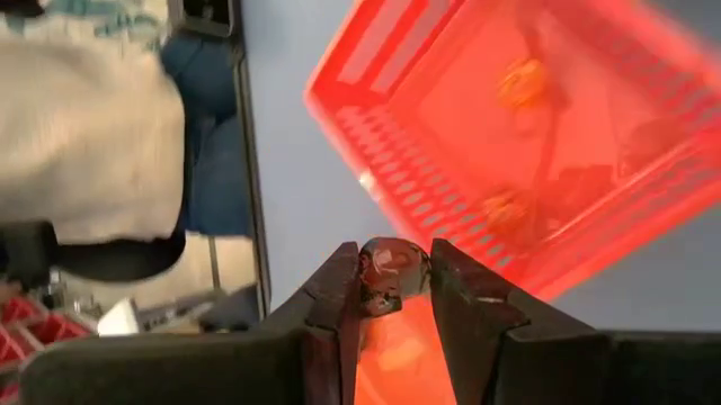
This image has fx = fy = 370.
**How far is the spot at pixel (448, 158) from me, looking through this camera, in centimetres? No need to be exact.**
21 centimetres

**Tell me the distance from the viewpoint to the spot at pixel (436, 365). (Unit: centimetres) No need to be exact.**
23 centimetres

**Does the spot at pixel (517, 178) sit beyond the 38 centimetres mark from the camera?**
no

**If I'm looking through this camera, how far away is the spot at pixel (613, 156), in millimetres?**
160 millimetres

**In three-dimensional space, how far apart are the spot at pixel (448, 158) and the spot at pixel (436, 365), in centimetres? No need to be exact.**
13 centimetres

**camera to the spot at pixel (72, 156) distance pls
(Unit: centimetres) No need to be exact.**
52 centimetres

